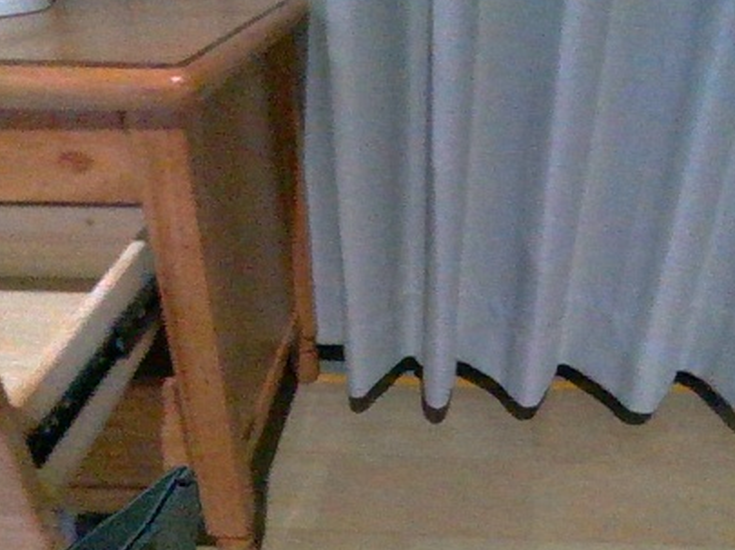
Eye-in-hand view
### Is 250 mm more than the distance from the fingertips to the nightstand seen at [204, 253]? True or false?
false

